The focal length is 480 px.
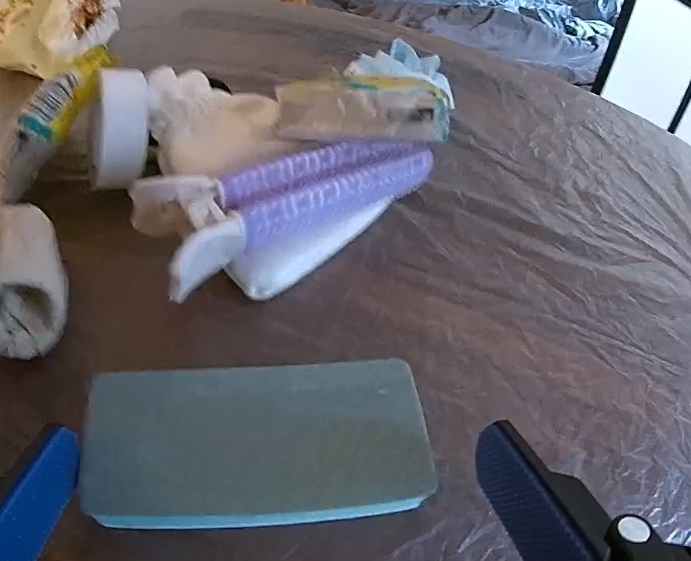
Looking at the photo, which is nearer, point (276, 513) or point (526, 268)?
point (276, 513)

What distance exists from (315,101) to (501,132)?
0.160 m

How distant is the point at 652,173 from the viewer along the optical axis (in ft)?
0.922

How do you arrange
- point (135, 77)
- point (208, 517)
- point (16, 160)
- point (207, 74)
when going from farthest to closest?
1. point (207, 74)
2. point (135, 77)
3. point (16, 160)
4. point (208, 517)

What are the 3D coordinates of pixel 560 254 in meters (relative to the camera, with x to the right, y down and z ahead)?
(0.099, -0.012, 0.205)

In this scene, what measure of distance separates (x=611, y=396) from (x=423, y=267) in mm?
89

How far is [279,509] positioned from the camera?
107mm

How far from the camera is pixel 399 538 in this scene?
0.118m

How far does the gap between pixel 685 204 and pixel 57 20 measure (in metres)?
0.417

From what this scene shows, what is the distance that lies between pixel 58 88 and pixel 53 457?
0.458 feet

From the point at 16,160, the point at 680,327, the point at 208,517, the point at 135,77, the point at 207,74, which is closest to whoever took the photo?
the point at 208,517

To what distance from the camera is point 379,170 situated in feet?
0.540

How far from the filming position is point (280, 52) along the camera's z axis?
0.299 meters

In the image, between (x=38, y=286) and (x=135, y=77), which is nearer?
(x=38, y=286)

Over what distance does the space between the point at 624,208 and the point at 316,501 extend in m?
0.236

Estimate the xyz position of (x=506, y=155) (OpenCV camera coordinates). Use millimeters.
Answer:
(91, -69, 252)

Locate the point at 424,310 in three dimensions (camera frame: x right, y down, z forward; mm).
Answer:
(28, 11, 171)

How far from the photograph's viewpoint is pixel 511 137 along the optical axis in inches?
10.53

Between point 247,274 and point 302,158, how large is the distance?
42 mm

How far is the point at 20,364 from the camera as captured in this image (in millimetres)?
130

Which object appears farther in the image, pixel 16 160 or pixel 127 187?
pixel 127 187

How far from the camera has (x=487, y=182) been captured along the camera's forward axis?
0.759ft

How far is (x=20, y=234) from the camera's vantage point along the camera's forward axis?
124mm
